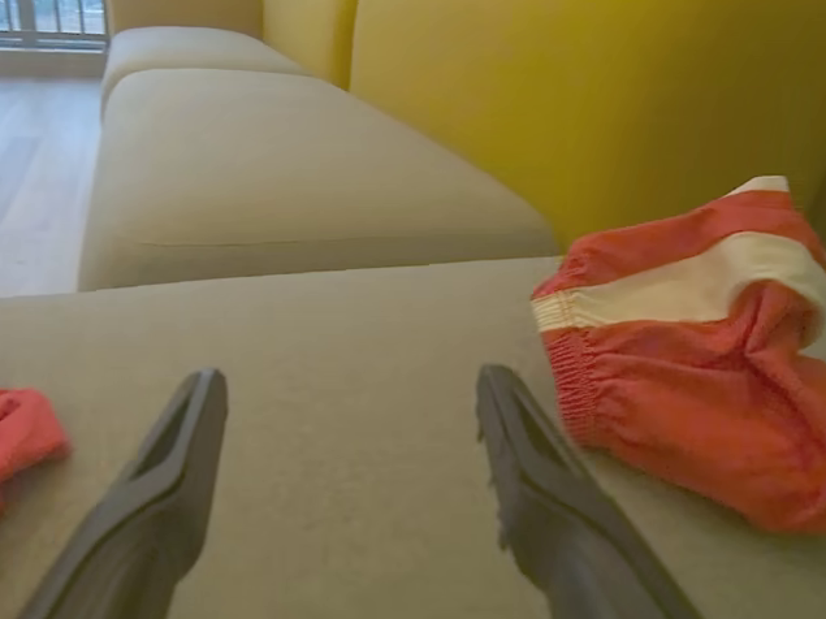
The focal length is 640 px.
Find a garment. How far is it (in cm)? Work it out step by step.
Pixel: (678, 308)
Endpoints: (657, 222), (759, 525)
Apparent size = √((759 − 657)² + (525 − 222)²) = 320 px
Real size ≈ 14.9 cm
Distance = focal length × real size ÷ apparent size = 640 × 14.9 ÷ 320 = 29.8 cm
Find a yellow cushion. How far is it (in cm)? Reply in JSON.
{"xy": [621, 61], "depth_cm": 73.6}
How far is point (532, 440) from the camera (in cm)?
8.6
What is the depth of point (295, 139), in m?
0.957
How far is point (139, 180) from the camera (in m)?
0.768
